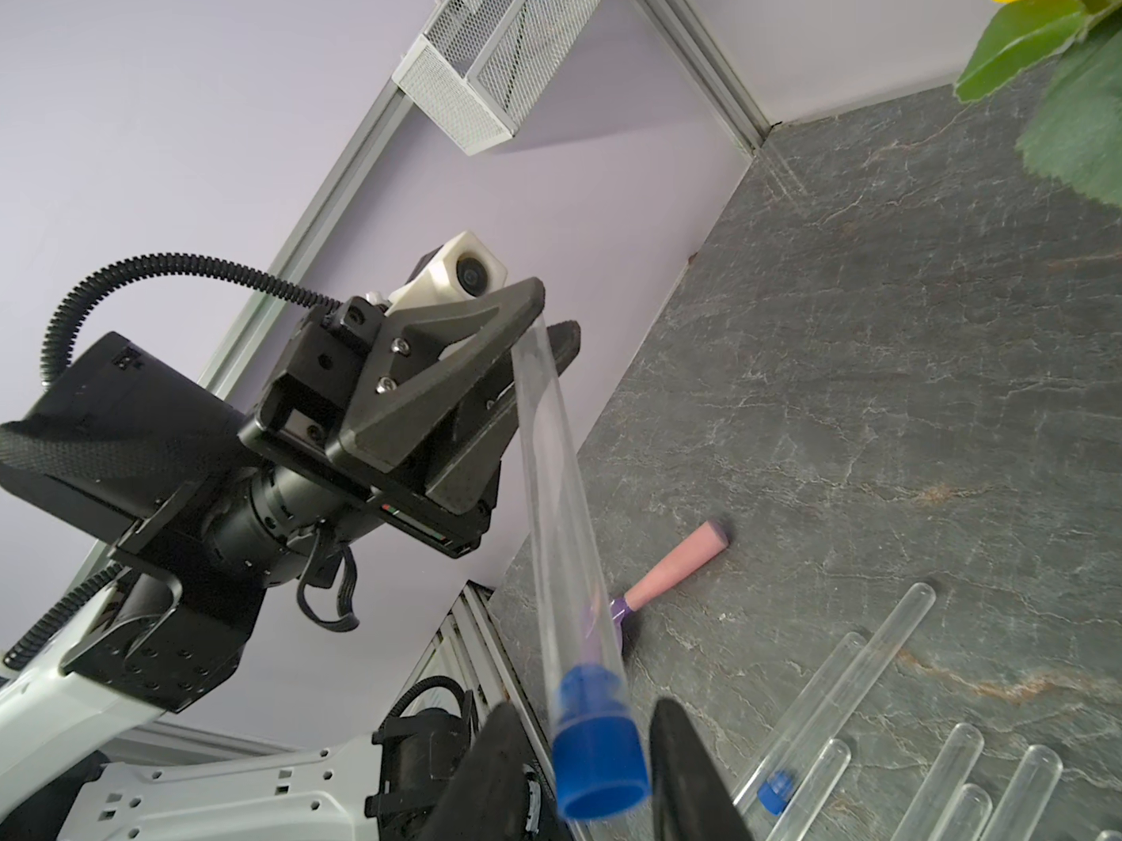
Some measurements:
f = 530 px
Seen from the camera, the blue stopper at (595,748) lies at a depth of 8.2 cm.
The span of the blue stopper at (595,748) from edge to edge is 1.4 cm.
